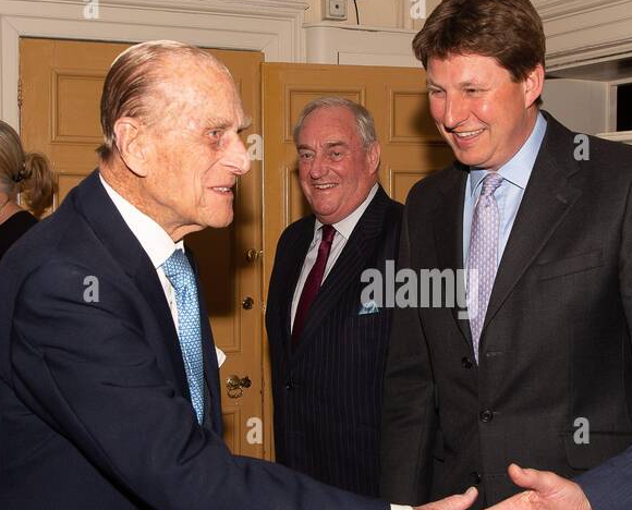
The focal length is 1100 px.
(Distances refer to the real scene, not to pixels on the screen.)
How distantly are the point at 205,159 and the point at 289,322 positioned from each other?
1.46m

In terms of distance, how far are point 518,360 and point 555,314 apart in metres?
0.12

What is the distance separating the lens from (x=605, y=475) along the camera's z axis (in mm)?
1962

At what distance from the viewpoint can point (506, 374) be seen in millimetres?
2232

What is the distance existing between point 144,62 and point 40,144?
2936 mm

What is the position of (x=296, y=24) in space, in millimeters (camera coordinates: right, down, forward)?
(-82, -1077, 5288)

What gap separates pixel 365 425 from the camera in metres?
3.07

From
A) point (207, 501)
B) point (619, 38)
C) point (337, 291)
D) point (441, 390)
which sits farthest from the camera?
point (619, 38)

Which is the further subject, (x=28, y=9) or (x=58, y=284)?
(x=28, y=9)

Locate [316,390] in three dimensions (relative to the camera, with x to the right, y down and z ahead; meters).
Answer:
(0.00, 0.39, 3.16)

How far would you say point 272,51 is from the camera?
5257mm

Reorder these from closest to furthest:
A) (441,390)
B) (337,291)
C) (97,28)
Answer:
(441,390)
(337,291)
(97,28)

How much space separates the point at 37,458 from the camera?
1806 mm

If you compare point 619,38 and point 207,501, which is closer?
point 207,501

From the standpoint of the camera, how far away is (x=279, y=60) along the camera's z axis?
17.3 ft

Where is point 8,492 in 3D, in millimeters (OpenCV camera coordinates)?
(-500, 388, 1819)

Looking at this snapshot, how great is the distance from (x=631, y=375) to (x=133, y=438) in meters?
1.09

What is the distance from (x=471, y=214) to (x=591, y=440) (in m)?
0.60

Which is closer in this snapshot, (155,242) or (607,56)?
(155,242)

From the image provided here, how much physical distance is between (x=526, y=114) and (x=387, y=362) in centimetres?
71

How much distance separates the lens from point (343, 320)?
3.15 metres

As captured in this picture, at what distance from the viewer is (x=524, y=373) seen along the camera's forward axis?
87.3 inches

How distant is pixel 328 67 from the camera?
16.4 feet
